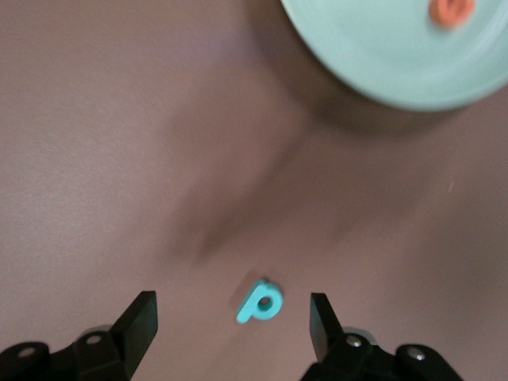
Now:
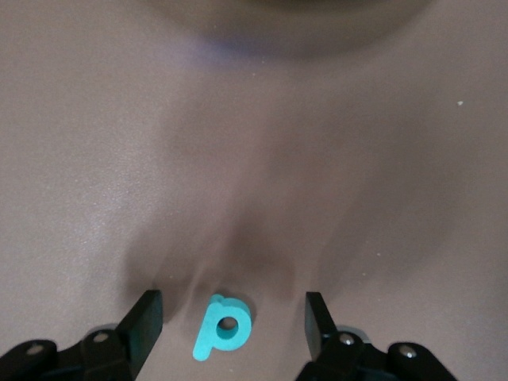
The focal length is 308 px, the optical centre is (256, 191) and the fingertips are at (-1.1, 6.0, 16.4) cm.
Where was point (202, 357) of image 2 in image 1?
[243, 321]
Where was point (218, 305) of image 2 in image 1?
[263, 287]
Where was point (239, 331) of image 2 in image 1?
[272, 307]
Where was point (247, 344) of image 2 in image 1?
[277, 316]
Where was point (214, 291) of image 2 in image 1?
[260, 277]
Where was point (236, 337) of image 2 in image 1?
[269, 311]
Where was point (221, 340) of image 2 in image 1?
[258, 311]
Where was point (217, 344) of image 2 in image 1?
[255, 314]
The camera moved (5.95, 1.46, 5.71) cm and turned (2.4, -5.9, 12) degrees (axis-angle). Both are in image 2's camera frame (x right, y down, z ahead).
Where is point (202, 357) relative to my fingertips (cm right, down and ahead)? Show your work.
In image 1: (243, 321)
Lens distortion: small
With the camera's turn undone = (243, 321) rotated by (-2.4, 5.9, -12) degrees = (304, 334)
Disparity in x = 304 − 202 = 102 px
Pixels from centre = 304 − 256 = 48 px
Depth = (focal length × move right − pixels from centre × move ahead) ÷ disparity = (308 × 5.95 − 48 × 5.71) ÷ 102 = (1832.6 − 274.08) ÷ 102 = 1558.52 ÷ 102 = 15.3 cm
Right of the camera = (x − centre x) × depth ÷ focal length = (202 − 256) × 15.3 ÷ 308 = -2.7 cm
Down from the camera = (y − centre y) × depth ÷ focal length = (357 − 191) × 15.3 ÷ 308 = 8.2 cm
Offset = (right, down, depth) − fingertips = (-2.7, 8.2, 15.3) − (-1.1, 6.0, 16.4) = (-1.6, 2.2, -1.1) cm
Is that point where the fingertips would close? no
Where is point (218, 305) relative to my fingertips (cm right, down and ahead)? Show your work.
In image 1: (263, 287)
Lens distortion: small
With the camera's turn undone = (263, 287) rotated by (-2.4, 5.9, -12) degrees = (317, 295)
Disparity in x = 317 − 218 = 99 px
Pixels from centre = 317 − 256 = 61 px
Depth = (focal length × move right − pixels from centre × move ahead) ÷ disparity = (308 × 5.95 − 61 × 5.71) ÷ 99 = (1832.6 − 348.31) ÷ 99 = 1484.29 ÷ 99 = 15.0 cm
Right of the camera = (x − centre x) × depth ÷ focal length = (218 − 256) × 15.0 ÷ 308 = -1.9 cm
Down from the camera = (y − centre y) × depth ÷ focal length = (305 − 191) × 15.0 ÷ 308 = 5.6 cm
Offset = (right, down, depth) − fingertips = (-1.9, 5.6, 15.0) − (-1.1, 6.0, 16.4) = (-0.8, -0.4, -1.4) cm
Is that point where the fingertips would close? yes
